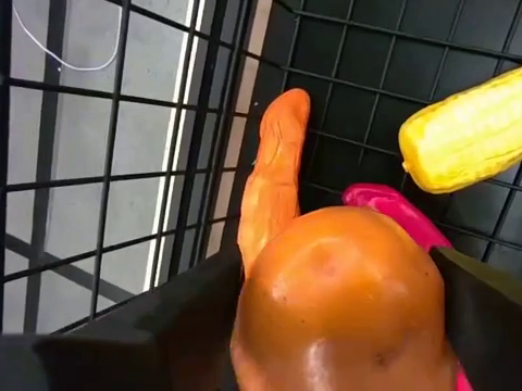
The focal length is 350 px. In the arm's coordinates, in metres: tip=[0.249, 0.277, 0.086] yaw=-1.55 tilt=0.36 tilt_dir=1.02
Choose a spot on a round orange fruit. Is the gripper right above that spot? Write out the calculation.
Round orange fruit: at (344, 299)
Spot straight below the gripper: (336, 259)
Offset right in the picture ~ 0.008 m
Offset up in the picture ~ 0.002 m
Picture right, in the arm's axes = (cos(yaw), sin(yaw)) = (cos(-1.55), sin(-1.55)) = (0.021, -1.000)
Picture up, in the arm's axes = (-sin(yaw), cos(yaw)) = (1.000, 0.021)
Move = offset right * picture right + offset up * picture up = 0.008 * (0.021, -1.000) + 0.002 * (1.000, 0.021) = (0.002, -0.008) m
Target = tip + move = (0.249, 0.277) + (0.002, -0.008) = (0.251, 0.269) m
Distance to move = sqrt(0.002**2 + (-0.008)**2) = 0.008 m
Lined up (within 0.02 m)? 0.008 < 0.02, so yes
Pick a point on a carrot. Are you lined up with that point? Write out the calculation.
Carrot: at (274, 167)
Spot straight below the gripper: (336, 259)
Offset right in the picture ~ -0.044 m
Offset up in the picture ~ 0.024 m
Picture right, in the arm's axes = (cos(yaw), sin(yaw)) = (cos(-1.55), sin(-1.55)) = (0.021, -1.000)
Picture up, in the arm's axes = (-sin(yaw), cos(yaw)) = (1.000, 0.021)
Move = offset right * picture right + offset up * picture up = -0.044 * (0.021, -1.000) + 0.024 * (1.000, 0.021) = (0.023, 0.045) m
Target = tip + move = (0.249, 0.277) + (0.023, 0.045) = (0.272, 0.322) m
Distance to move = sqrt(0.023**2 + 0.045**2) = 0.051 m
Lined up (within 0.02 m)? 0.051 >= 0.02, so no
